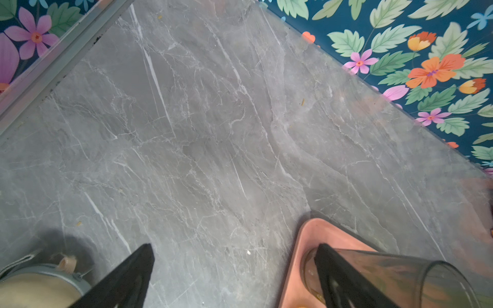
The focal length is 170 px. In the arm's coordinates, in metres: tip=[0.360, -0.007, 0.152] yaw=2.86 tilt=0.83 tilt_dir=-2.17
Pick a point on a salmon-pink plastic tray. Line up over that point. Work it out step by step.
Salmon-pink plastic tray: at (317, 232)
Where the gripper would land: (203, 230)
Error right in the picture ≈ 0.172 m
Error up in the picture ≈ -0.007 m
Picture right, in the arm's axes = (cos(yaw), sin(yaw)) = (cos(2.86), sin(2.86)) = (-0.961, 0.278)
Picture up, in the arm's axes = (-sin(yaw), cos(yaw)) = (-0.278, -0.961)
Move = error right × picture right + error up × picture up = 0.172 × (-0.961, 0.278) + (-0.007) × (-0.278, -0.961) = (-0.163, 0.055) m
New position = tip + move = (0.360, -0.007) + (-0.163, 0.055) = (0.197, 0.048) m
Distance to move = √((-0.163)² + 0.055²) = 0.172 m
Lined up to begin with (within 0.02 m)? 0.172 ≥ 0.02, so no
